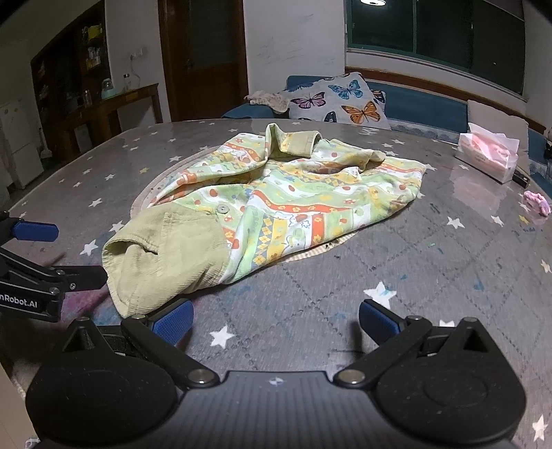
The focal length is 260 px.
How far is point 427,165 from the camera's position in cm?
36.0

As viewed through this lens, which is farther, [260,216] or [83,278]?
[260,216]

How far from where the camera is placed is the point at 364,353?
13.8 cm

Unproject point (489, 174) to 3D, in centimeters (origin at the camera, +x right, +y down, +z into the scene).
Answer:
(39.8, -11.9, 34.2)

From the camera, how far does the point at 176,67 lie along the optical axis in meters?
1.92

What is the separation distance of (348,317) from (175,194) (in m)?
0.20

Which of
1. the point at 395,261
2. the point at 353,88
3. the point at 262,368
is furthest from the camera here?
the point at 353,88

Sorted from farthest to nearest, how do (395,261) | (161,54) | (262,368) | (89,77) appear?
(89,77)
(161,54)
(395,261)
(262,368)

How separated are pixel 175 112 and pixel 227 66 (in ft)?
2.30

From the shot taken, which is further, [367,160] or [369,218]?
[367,160]

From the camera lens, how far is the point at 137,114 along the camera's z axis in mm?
2252

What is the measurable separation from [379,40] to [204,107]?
1.88m

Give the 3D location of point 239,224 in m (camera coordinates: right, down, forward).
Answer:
(-0.031, -0.012, 0.209)

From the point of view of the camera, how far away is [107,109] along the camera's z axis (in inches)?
61.03

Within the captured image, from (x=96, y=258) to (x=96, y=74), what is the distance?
3.43 m

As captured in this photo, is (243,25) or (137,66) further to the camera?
(137,66)

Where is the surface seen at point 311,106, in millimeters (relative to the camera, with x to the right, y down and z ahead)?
(208, -795, 1391)

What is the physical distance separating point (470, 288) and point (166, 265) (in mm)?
254

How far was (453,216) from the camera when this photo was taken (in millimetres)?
247

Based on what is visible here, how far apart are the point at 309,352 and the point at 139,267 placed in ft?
0.47

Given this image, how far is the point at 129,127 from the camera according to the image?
2380 millimetres

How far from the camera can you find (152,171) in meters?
0.37

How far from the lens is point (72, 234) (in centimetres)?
24.8
